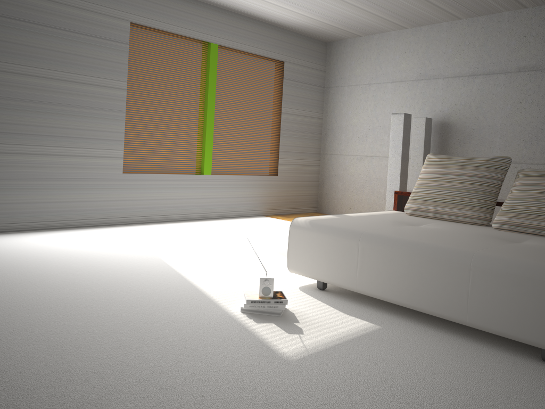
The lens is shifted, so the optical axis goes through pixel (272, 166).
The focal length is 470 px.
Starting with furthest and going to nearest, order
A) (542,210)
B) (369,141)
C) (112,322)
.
(369,141) → (542,210) → (112,322)

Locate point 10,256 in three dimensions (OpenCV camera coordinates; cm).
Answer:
(-227, 78, 408)

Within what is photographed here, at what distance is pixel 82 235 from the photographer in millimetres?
5229

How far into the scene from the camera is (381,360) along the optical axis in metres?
2.38

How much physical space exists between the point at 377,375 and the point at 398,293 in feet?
2.86

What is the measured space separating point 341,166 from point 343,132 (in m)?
0.61

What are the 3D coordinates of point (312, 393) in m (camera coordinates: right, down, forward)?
(0.17, 0.97, 2.01)

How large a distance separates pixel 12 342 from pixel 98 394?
74 centimetres

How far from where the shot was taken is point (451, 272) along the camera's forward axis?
9.07ft

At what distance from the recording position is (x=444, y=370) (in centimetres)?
231

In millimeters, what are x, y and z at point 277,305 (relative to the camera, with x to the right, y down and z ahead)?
(29, 878, 2971)

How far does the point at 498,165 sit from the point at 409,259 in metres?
1.70

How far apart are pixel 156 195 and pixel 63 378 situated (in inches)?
176

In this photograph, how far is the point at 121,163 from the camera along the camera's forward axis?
6008 mm

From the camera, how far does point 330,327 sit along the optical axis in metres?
2.80

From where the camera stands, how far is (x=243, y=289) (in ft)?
11.5

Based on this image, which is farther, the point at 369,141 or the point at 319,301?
the point at 369,141

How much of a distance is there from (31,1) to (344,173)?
539cm

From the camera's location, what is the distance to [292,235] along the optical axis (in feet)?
12.1

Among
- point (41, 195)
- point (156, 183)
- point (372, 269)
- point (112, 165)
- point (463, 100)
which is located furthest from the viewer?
point (463, 100)

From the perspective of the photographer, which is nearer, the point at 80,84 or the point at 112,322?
the point at 112,322

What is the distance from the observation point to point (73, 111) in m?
5.56

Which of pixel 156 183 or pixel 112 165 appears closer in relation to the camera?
pixel 112 165
